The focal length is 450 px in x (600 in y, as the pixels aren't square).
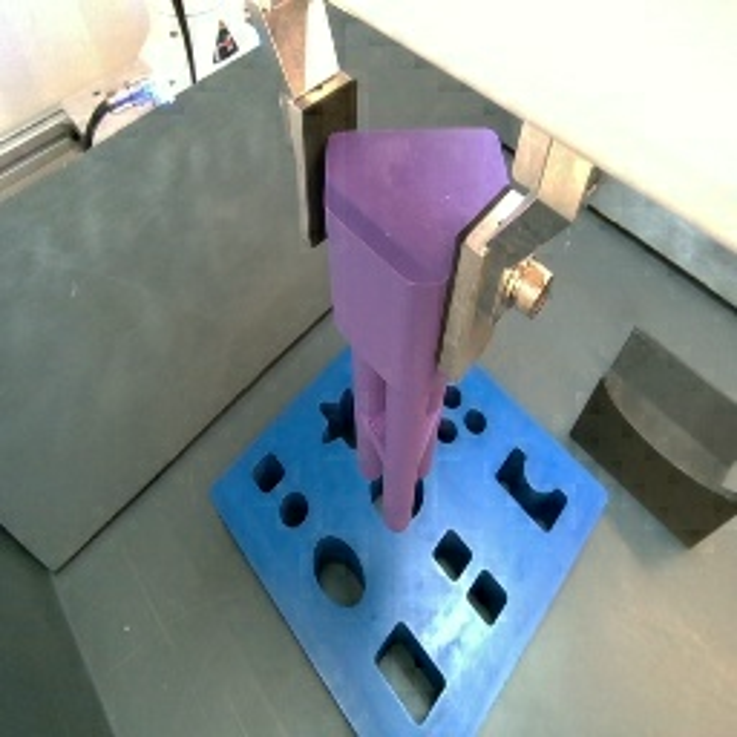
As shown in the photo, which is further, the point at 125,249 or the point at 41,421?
the point at 125,249

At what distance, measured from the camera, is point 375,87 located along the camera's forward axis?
49.2cm

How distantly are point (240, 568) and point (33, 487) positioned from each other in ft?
0.557

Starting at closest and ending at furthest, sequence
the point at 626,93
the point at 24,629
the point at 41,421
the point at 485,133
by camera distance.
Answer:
the point at 626,93 → the point at 485,133 → the point at 24,629 → the point at 41,421

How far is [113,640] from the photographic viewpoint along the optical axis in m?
0.355

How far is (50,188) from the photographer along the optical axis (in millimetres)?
357

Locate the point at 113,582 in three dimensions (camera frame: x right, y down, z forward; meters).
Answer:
(-0.206, 0.133, 0.374)

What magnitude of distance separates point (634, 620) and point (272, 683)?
0.944 ft

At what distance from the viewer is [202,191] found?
411mm

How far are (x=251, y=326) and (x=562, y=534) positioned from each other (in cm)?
30.6

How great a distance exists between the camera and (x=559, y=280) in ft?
1.672

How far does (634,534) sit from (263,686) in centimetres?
32.3

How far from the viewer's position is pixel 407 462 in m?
0.195

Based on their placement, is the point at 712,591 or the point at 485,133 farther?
the point at 712,591

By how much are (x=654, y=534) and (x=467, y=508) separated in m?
0.178

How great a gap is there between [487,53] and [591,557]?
0.385 m

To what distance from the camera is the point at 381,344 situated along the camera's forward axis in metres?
0.154

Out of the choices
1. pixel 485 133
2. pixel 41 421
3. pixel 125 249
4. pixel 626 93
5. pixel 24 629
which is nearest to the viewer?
pixel 626 93

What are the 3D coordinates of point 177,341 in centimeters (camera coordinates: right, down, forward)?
(-16.4, -2.1, 40.4)

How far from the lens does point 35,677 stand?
29.8cm

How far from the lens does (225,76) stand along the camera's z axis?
0.433m

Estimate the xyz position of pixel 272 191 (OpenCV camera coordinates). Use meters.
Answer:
(-0.086, -0.132, 0.441)
